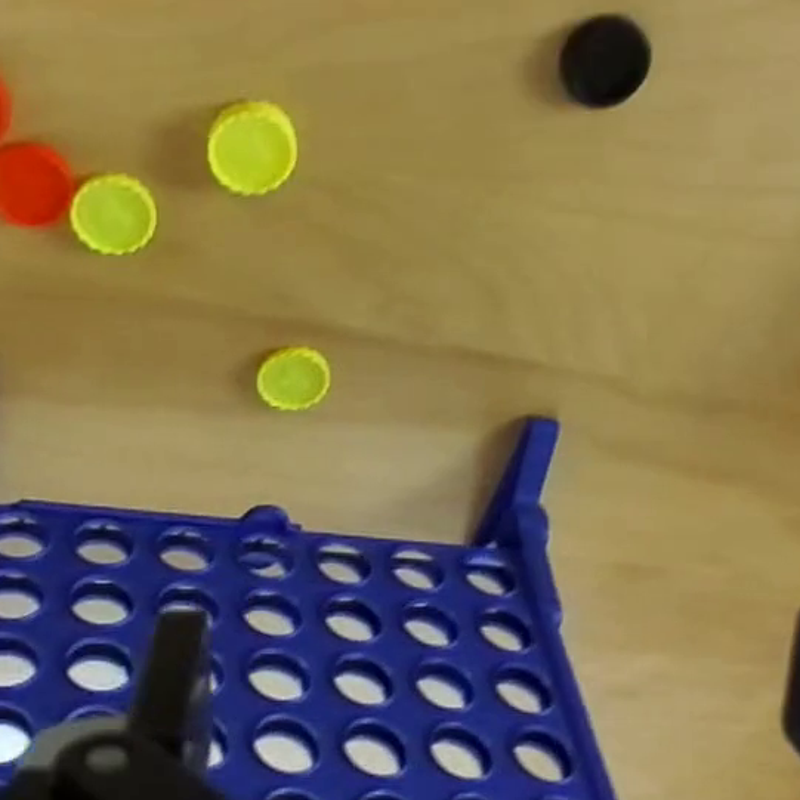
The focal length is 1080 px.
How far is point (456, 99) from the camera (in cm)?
40.1
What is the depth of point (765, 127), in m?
0.42
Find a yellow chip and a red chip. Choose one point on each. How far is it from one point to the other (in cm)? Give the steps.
Yellow chip: at (253, 132), depth: about 39.3 cm
Red chip: at (30, 176), depth: about 40.1 cm
Offset in the image plane: about 8.4 cm
Depth offset = 40.1 - 39.3 = 0.8 cm
Total distance = sqrt(offset in the image plane^2 + depth offset^2) = sqrt(8.4^2 + 0.8^2) = 8.4 cm
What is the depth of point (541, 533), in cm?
52.4
